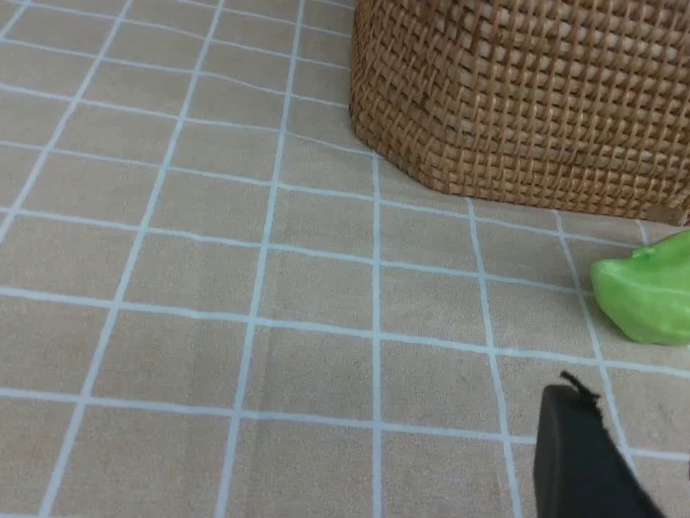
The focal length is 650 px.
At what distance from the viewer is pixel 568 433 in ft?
0.310

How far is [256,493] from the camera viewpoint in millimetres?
197

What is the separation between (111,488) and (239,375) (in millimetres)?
53

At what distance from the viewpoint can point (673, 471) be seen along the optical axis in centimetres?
23.4

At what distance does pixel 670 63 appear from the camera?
268 millimetres

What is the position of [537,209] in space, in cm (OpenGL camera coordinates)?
(10.0, 2.6, -33.3)

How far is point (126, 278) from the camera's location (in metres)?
0.246

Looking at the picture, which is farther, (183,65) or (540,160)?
(183,65)

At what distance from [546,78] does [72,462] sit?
22.9 cm

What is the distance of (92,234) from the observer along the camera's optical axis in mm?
258

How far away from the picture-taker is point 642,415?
0.823ft

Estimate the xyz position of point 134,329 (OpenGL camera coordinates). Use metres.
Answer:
(-0.072, -0.025, -0.230)

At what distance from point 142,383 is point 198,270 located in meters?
0.054

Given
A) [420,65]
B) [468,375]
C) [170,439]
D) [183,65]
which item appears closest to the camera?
[170,439]

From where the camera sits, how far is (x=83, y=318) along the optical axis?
230 mm

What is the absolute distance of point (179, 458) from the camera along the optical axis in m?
0.201

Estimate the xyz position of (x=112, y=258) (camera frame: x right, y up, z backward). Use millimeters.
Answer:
(-87, 0, -251)

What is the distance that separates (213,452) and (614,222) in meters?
0.244

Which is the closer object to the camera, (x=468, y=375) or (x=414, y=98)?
(x=468, y=375)

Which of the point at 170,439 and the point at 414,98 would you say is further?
the point at 414,98

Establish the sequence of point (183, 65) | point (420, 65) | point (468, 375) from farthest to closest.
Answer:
point (183, 65), point (420, 65), point (468, 375)

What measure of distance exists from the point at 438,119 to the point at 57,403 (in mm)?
195

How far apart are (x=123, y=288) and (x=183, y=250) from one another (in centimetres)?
2.9
